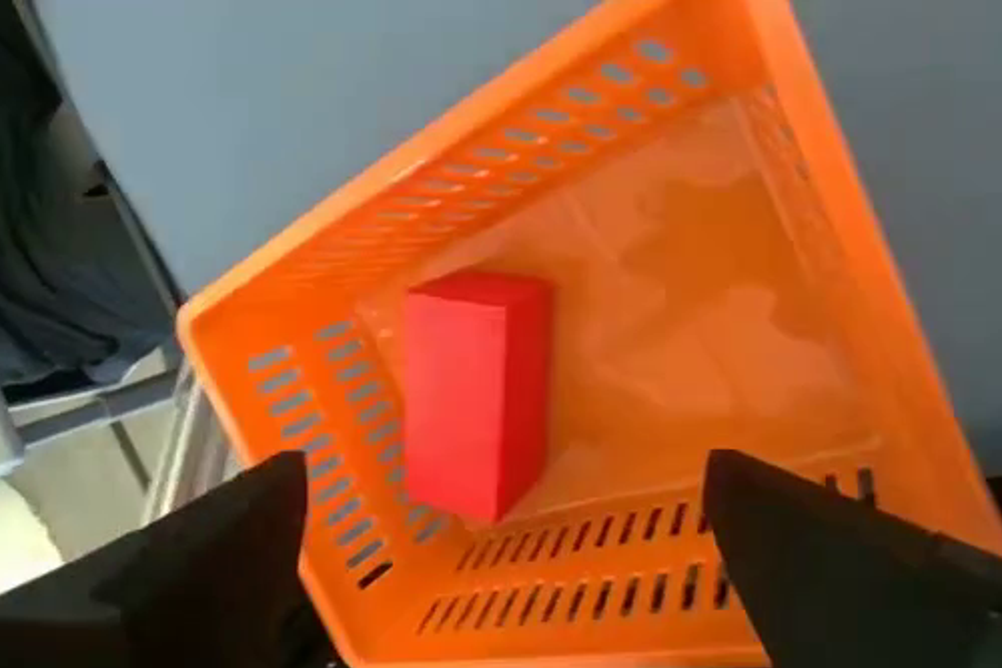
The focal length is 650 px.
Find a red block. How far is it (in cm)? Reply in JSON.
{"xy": [477, 392], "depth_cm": 17.3}
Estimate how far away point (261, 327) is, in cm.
19.2
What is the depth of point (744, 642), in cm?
12.7
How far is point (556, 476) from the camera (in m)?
0.200
